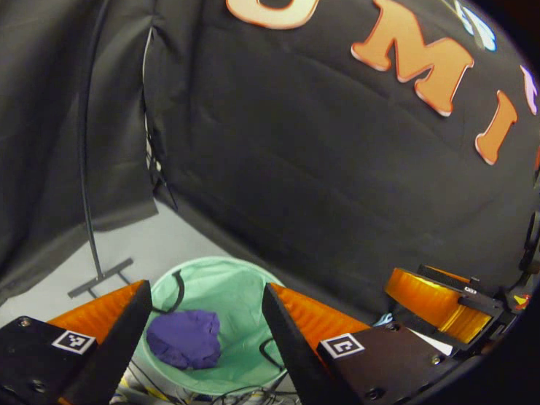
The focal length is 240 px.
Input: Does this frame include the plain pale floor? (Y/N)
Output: Y
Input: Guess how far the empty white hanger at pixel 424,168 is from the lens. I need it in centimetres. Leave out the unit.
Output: not found
